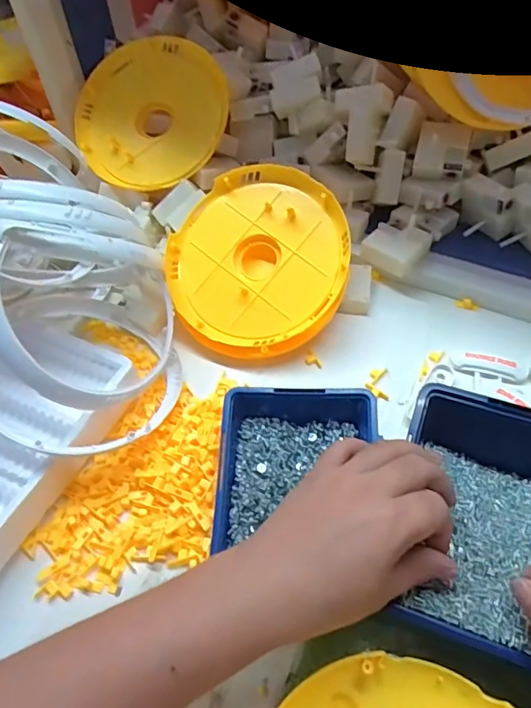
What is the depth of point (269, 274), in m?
0.489
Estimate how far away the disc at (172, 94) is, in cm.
58.8
